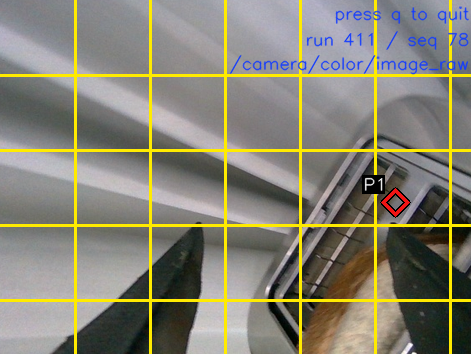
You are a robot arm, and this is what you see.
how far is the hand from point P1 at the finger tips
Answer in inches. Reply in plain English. Measured from the fingertips, point P1 is 6.0 in away.
